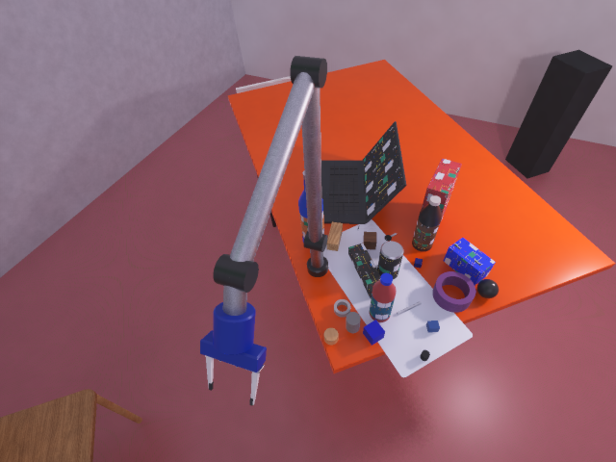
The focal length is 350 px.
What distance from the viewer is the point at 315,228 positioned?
3.119ft

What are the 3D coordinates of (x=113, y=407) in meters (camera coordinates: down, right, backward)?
(0.767, -0.847, -1.518)

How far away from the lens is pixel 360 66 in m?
1.987

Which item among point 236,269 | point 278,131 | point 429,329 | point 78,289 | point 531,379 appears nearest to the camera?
point 236,269

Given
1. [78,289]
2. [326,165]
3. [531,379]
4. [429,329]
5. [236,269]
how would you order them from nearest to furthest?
[236,269], [429,329], [326,165], [531,379], [78,289]

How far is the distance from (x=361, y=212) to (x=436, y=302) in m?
0.408

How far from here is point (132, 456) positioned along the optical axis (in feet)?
5.392

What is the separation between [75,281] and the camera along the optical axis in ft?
7.577

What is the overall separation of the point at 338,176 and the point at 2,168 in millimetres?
2186

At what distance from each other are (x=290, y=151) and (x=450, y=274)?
666 millimetres

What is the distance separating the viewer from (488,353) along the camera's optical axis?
72.43 inches

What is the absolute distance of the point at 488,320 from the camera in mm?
1954

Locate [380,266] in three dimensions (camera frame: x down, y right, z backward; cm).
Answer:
(10.6, 21.9, -105.2)

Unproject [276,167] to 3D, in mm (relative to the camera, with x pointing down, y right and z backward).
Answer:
(-109, -54, -605)

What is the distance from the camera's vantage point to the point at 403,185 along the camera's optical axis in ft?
3.554

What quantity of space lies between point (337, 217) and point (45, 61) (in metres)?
2.251

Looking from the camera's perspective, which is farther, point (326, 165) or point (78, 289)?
point (78, 289)

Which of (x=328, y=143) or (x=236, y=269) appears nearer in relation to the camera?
(x=236, y=269)

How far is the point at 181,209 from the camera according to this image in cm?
267.8

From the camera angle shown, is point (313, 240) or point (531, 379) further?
point (531, 379)

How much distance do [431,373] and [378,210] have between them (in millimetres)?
1088

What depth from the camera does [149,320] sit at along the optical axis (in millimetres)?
2090

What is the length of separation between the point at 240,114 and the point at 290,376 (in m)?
1.375
